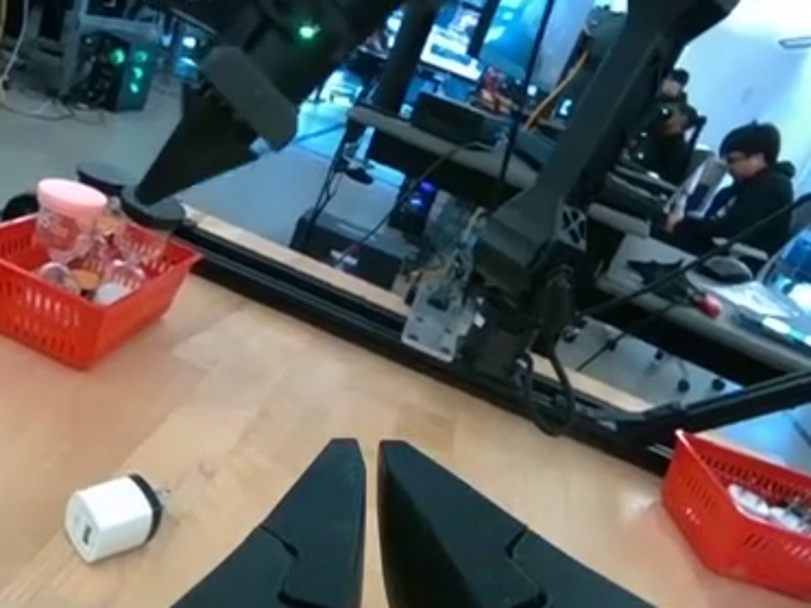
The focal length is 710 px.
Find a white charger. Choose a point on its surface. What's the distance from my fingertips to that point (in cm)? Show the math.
Where the fingertips would meet: pixel (367, 464), depth ≈ 11.0 cm
White charger: pixel (114, 511), depth ≈ 32.2 cm
Forward = object depth - fingertip depth = 32.2 - 11.0 = 21.2 cm
Right of the fingertips ≈ -9.6 cm
Down from the fingertips ≈ 5.8 cm
Total distance = √(forward² + right² + down²) = √(21.2² + (-9.6)² + 5.8²) = 24.0 cm
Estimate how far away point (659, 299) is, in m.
0.94
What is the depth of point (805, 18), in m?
3.71
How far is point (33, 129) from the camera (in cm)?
367.7
